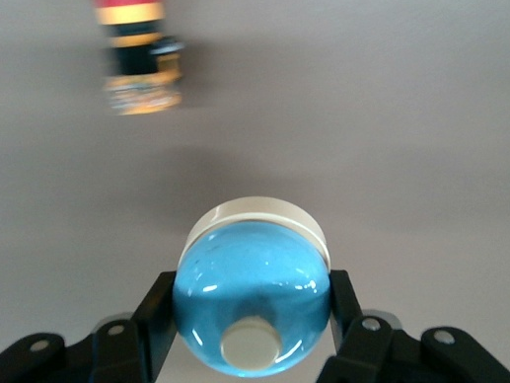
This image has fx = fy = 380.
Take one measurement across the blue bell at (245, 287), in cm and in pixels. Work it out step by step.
Actual size ≈ 5.5 cm
Endpoints: (174, 287), (329, 287)
Size in the image = 329 - 174 = 155 px
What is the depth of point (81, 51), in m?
0.244
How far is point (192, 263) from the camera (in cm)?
13.2
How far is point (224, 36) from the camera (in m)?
0.242
